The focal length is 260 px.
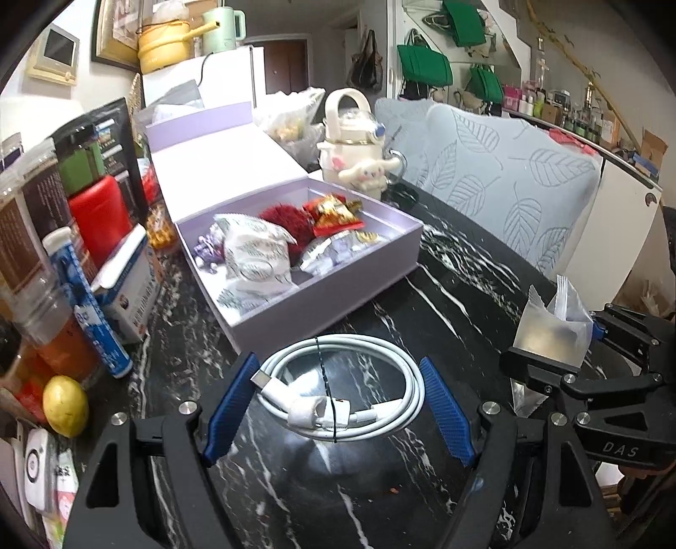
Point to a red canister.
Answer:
(99, 220)

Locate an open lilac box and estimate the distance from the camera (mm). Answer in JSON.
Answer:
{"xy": [330, 296], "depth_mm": 218}

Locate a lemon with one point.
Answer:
(66, 406)

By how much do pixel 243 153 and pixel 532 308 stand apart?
1.482ft

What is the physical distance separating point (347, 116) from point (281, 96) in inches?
10.71

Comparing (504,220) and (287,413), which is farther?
(504,220)

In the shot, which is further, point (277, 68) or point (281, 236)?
point (277, 68)

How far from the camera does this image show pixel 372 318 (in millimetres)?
244

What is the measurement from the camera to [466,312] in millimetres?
245

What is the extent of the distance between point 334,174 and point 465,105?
2.390m

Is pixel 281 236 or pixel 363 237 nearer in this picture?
pixel 281 236

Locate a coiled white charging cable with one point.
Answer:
(372, 359)

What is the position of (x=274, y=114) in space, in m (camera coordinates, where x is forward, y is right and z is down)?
(0.439, -0.128, -0.353)

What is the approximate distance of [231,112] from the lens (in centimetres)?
40.5

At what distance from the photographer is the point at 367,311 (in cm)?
25.1

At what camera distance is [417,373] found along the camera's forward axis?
4.26 inches

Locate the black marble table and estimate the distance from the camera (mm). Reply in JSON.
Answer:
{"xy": [456, 296], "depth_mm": 263}

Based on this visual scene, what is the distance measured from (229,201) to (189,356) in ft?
0.715

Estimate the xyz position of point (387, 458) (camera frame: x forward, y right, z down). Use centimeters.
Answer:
(14.6, 3.5, 11.8)

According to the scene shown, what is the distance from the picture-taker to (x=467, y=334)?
8.79 inches

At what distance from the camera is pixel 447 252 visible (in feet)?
1.072

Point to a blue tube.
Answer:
[91,313]

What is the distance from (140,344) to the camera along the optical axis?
213mm
